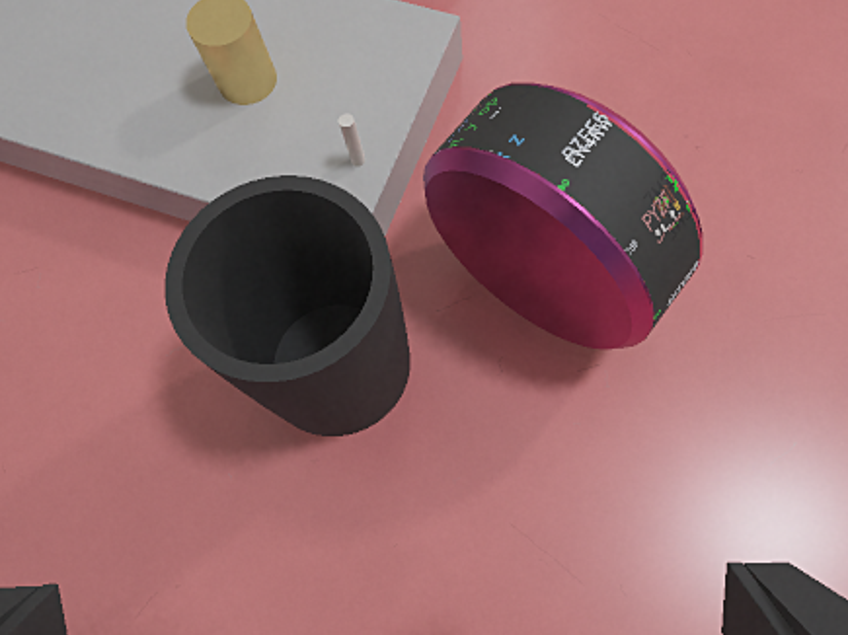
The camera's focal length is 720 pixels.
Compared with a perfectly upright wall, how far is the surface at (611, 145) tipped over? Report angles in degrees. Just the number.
78
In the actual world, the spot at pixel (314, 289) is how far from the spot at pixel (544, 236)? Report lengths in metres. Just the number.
0.09
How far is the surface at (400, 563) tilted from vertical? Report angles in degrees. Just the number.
90
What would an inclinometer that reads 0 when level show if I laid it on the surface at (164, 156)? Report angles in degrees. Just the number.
0
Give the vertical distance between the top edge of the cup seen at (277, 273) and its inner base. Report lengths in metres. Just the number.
0.07
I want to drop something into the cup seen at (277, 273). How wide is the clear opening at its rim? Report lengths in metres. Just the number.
0.05
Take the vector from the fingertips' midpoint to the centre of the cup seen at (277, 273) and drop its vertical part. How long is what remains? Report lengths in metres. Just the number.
0.09
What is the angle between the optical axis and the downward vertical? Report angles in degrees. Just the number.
23
